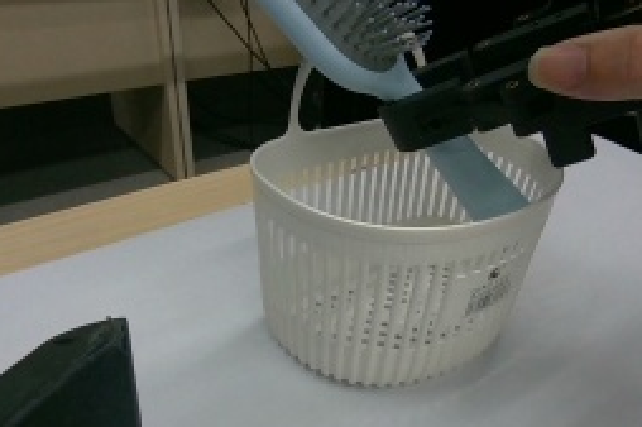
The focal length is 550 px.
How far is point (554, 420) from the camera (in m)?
0.281
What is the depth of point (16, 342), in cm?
29.2
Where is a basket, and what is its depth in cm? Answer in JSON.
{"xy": [390, 279], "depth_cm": 23.5}
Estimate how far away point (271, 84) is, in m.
2.022
